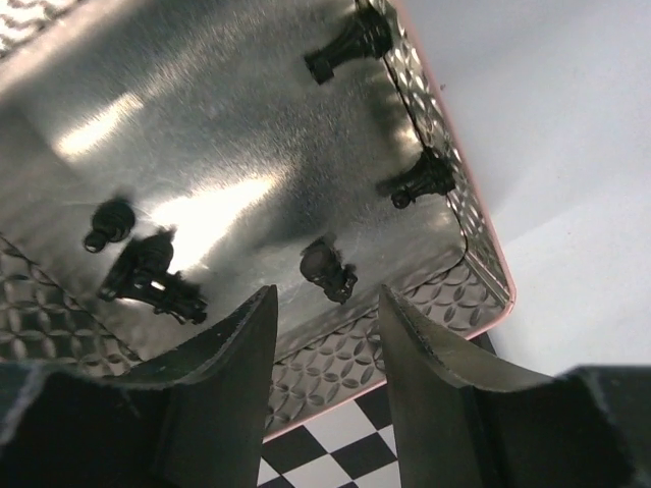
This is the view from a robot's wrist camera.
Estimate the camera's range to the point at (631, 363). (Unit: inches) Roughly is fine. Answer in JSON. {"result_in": 10}
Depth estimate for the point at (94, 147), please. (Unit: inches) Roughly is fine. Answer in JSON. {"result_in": 6}
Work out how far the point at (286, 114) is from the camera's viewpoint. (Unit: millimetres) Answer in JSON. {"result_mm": 158}
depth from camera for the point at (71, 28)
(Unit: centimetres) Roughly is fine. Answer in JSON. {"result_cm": 14}
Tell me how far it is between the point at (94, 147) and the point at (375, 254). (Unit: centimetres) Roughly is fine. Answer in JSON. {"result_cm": 13}
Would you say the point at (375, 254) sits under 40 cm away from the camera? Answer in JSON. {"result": true}
